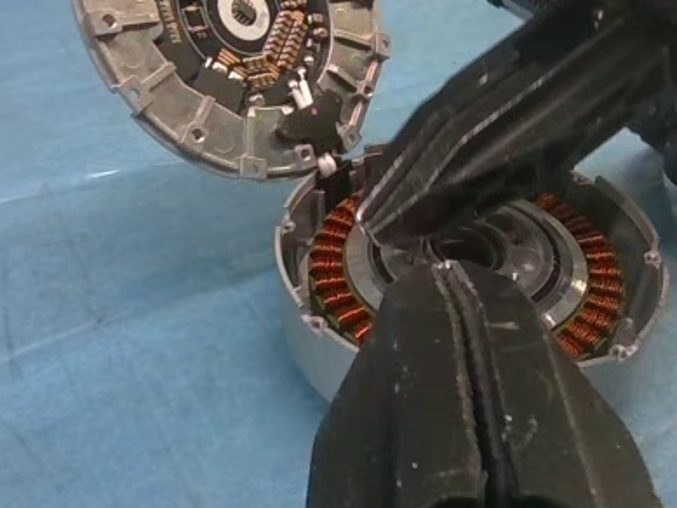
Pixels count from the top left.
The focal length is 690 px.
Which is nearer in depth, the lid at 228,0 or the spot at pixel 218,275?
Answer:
The lid at 228,0.
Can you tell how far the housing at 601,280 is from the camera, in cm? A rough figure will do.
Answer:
16 cm.
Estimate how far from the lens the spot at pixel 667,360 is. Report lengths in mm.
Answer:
184 mm.
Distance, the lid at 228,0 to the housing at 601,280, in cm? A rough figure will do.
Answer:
12 cm.
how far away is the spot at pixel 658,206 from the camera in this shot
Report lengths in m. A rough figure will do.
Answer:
0.23 m.
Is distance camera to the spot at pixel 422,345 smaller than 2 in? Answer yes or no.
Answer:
No.
